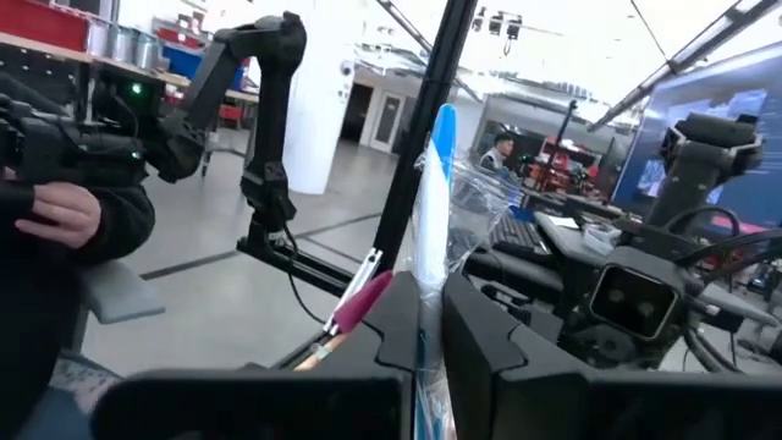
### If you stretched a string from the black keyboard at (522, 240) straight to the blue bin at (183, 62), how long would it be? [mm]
2676

